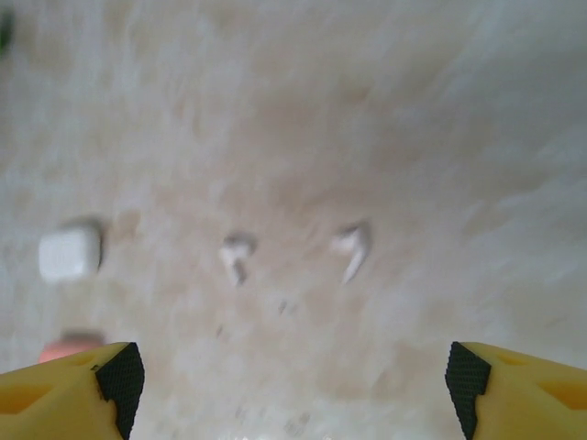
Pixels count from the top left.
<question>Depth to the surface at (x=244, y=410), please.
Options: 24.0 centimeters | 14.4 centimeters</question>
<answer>24.0 centimeters</answer>
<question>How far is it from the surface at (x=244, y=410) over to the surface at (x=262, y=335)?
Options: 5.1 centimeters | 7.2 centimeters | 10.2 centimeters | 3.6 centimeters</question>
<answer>5.1 centimeters</answer>
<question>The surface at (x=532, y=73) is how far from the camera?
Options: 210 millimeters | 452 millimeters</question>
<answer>210 millimeters</answer>
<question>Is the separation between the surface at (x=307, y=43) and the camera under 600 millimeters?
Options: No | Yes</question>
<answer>Yes</answer>
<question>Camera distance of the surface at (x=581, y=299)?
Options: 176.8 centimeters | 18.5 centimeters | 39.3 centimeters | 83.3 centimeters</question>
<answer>18.5 centimeters</answer>
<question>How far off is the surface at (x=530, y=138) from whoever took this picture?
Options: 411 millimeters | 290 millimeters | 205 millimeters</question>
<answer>205 millimeters</answer>
